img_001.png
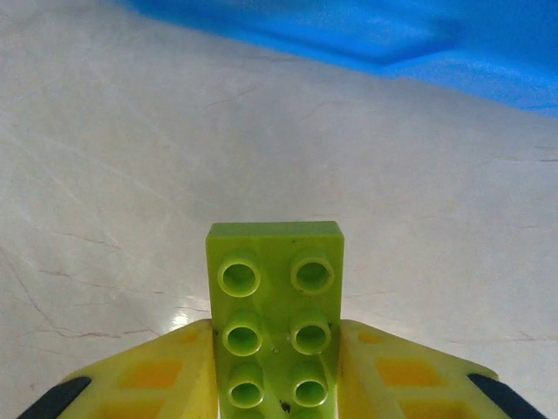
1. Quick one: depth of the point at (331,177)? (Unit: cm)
Around 12.8 cm.
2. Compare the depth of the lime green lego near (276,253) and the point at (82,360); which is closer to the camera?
The lime green lego near (276,253).
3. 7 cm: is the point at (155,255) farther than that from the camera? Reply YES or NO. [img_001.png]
YES.
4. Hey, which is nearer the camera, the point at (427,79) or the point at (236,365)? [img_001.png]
The point at (236,365).
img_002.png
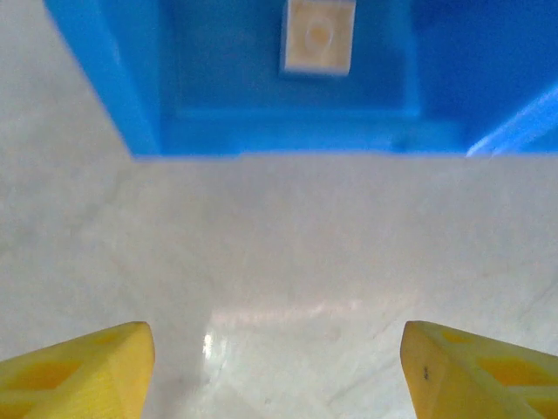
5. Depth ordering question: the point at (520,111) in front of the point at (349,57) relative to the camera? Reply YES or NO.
YES.
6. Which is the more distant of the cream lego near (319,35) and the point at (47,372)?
The cream lego near (319,35).
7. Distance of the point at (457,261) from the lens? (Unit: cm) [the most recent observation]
Around 22.8 cm.
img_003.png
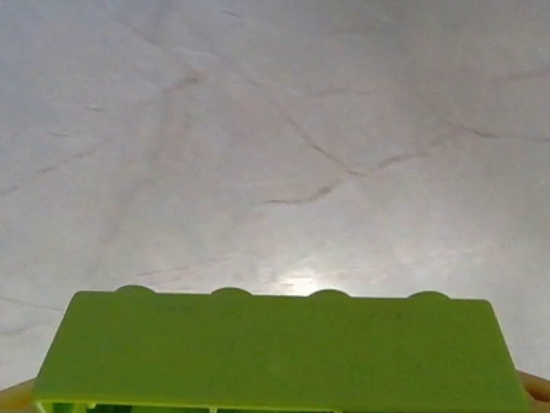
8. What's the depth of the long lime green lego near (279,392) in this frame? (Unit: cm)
Around 7.2 cm.
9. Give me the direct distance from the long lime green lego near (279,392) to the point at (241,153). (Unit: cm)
Around 11.4 cm.
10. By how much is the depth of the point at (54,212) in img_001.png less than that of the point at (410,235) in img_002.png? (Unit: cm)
9.4 cm.
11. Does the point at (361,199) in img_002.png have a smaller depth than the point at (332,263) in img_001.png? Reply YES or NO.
NO.
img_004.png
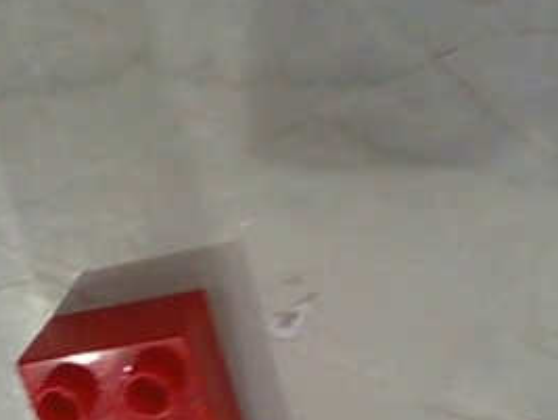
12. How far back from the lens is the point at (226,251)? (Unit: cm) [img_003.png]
Around 19.3 cm.
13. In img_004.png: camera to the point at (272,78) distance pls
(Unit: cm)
Around 13.9 cm.
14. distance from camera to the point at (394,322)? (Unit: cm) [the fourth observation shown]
Around 15.0 cm.
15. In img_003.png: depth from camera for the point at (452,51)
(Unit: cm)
Around 15.6 cm.
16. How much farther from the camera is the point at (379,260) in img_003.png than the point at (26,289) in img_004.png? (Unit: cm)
3.1 cm.
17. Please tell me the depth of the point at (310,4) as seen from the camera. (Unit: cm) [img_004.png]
Around 13.5 cm.
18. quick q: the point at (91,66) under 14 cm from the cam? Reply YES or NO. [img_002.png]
YES.
